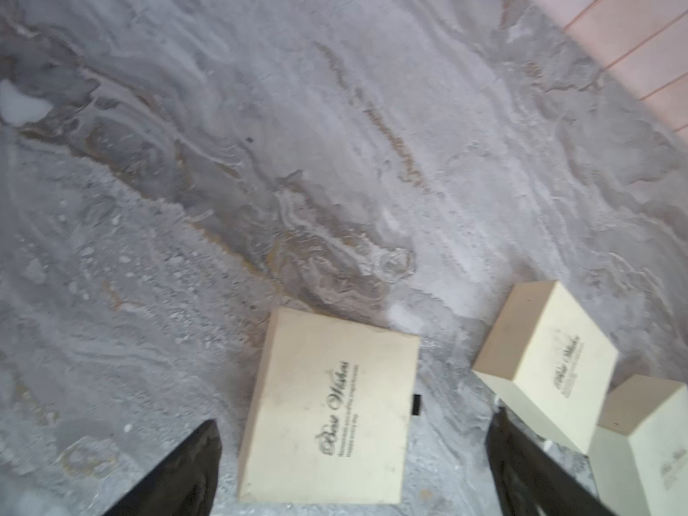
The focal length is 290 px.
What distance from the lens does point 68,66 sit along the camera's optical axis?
152 millimetres

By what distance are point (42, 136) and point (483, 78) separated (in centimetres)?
29.9

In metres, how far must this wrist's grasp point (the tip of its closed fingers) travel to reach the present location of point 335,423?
0.046

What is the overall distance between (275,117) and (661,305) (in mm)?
410

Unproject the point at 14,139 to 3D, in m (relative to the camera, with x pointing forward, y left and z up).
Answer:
(0.141, 0.153, 0.052)

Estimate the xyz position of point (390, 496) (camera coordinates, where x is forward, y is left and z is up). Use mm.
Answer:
(138, -23, -109)

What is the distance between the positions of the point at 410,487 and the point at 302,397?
0.108 metres

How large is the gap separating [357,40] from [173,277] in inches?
7.63

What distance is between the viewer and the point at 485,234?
8.88 inches

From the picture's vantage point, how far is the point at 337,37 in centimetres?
20.5

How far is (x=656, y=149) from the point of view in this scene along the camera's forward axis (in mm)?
326

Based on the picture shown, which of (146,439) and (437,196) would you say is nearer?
(146,439)

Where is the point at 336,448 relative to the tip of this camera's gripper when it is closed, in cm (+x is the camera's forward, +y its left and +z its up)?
(4.0, 0.7, -3.1)

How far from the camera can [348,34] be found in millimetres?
209

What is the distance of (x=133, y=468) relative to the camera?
13.8cm

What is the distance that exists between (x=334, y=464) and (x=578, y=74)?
1.319 feet

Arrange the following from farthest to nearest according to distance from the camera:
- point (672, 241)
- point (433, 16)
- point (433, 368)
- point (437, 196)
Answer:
1. point (672, 241)
2. point (433, 16)
3. point (437, 196)
4. point (433, 368)

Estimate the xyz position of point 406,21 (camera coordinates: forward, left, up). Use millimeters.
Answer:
(229, -49, 173)

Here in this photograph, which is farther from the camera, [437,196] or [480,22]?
[480,22]

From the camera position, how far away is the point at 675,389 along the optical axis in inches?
8.83

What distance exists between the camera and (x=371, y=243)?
0.631 ft

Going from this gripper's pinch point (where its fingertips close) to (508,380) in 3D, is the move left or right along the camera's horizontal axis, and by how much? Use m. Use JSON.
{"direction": "right", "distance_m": 0.098}

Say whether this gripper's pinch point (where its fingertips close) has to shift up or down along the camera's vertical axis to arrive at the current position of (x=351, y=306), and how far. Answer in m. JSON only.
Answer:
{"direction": "up", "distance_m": 0.023}

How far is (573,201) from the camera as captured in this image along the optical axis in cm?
26.6

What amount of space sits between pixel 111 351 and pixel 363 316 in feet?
0.430

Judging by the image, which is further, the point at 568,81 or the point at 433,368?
the point at 568,81

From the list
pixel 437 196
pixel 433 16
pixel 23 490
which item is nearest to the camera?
pixel 23 490
